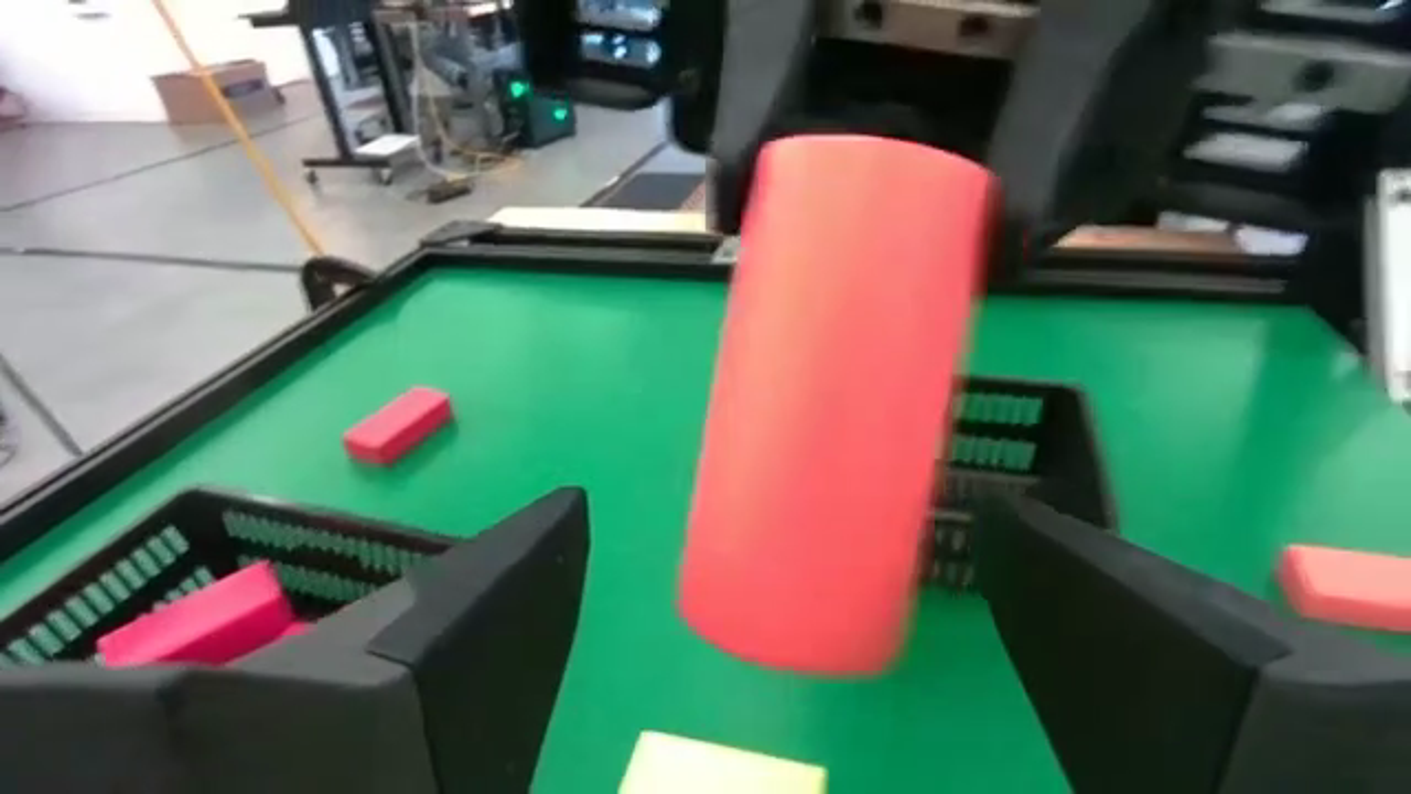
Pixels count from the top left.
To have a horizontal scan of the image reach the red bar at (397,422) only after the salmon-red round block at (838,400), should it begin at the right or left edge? right
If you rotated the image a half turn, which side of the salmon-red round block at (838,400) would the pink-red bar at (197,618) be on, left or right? right
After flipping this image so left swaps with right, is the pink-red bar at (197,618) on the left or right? right
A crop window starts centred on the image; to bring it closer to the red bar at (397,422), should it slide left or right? left
